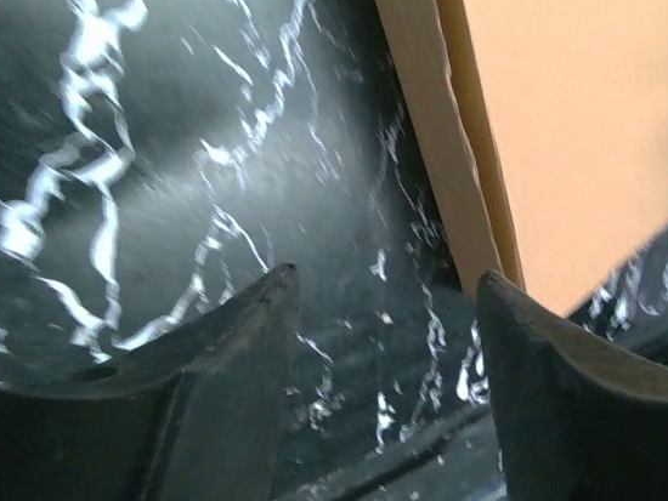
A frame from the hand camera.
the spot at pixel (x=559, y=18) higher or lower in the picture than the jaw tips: higher
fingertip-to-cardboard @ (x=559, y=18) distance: 13.5 centimeters
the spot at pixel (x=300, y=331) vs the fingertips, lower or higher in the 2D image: lower
